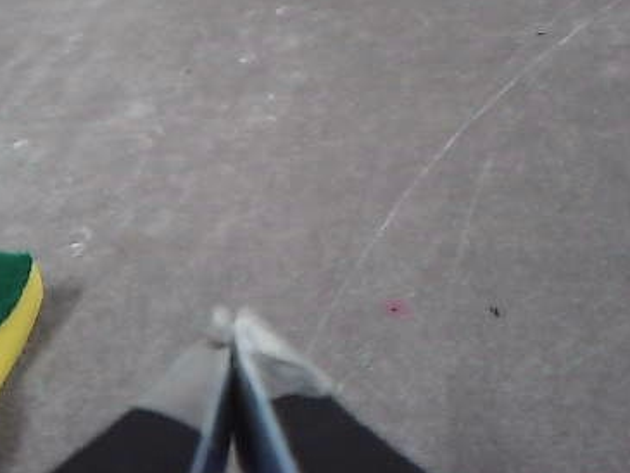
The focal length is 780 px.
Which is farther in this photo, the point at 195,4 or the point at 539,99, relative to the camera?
the point at 195,4

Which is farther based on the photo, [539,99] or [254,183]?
[539,99]

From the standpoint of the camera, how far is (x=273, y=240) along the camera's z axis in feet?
1.164

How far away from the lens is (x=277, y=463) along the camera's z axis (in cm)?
9.0

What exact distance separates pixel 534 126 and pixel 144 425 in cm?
34.9

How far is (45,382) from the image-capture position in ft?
0.983

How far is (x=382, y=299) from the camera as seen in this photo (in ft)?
1.041

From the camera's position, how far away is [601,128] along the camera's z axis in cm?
39.7

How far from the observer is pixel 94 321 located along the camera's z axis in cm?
32.5

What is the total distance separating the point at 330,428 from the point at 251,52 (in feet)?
1.501

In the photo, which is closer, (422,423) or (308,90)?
(422,423)

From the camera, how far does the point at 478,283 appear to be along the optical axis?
0.319 meters

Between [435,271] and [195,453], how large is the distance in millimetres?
249

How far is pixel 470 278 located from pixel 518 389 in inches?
2.27

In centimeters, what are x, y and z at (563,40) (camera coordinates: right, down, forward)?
(14.8, -11.8, 47.9)

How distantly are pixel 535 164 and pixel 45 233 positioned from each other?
0.240m

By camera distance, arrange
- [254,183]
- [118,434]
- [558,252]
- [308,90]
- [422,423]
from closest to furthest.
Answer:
[118,434] → [422,423] → [558,252] → [254,183] → [308,90]

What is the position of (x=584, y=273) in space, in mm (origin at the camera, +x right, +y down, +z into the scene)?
(104, 14, 317)

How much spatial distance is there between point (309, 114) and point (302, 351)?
184 mm

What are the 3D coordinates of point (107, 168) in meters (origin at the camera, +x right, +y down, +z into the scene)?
(-0.115, -0.038, 0.423)

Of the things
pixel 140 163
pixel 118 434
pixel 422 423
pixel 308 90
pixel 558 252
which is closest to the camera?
pixel 118 434

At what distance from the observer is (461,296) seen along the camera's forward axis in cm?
31.4

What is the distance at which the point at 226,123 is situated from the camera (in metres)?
0.448
